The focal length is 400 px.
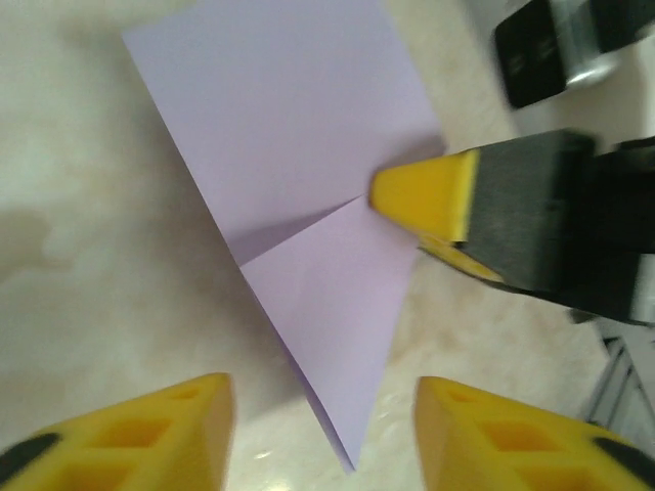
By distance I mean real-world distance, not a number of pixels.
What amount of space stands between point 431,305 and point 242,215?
0.664 ft

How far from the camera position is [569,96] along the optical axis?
0.176 meters

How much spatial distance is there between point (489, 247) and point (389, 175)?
45mm

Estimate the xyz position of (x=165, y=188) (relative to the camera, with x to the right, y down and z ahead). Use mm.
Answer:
(-75, -29, 193)

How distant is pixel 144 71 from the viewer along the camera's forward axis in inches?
5.46

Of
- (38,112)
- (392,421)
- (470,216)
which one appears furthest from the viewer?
(392,421)

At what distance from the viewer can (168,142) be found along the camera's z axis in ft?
0.660

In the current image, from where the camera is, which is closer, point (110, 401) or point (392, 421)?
point (110, 401)

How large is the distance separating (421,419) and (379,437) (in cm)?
16.2

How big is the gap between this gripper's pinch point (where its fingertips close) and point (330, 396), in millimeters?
57

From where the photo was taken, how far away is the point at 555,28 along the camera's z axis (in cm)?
16.5

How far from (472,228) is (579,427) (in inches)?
3.23

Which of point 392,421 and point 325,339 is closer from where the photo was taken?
point 325,339

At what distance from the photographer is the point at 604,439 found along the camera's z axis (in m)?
0.064

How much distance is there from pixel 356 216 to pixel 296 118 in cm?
4.4

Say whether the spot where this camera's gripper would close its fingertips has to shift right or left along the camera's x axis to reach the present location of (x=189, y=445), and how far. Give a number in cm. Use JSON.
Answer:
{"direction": "left", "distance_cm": 2.3}

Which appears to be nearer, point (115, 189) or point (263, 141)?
point (263, 141)

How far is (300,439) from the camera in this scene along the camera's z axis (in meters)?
0.201

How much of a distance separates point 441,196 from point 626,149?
7.6 centimetres

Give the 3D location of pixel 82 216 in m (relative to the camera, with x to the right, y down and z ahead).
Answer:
(-0.099, -0.014, 0.165)

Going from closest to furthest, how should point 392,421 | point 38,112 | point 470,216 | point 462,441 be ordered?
point 462,441 → point 470,216 → point 38,112 → point 392,421

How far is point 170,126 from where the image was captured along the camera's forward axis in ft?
0.462

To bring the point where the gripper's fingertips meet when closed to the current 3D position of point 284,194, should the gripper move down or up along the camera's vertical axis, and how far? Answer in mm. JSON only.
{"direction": "up", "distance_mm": 55}

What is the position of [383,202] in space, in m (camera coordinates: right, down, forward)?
(0.024, -0.018, 0.155)

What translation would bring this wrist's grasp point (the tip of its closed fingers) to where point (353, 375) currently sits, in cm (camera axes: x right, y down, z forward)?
(1.2, 1.4, 5.8)

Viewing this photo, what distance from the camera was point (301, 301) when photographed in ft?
0.477

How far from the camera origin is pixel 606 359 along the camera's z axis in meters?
0.528
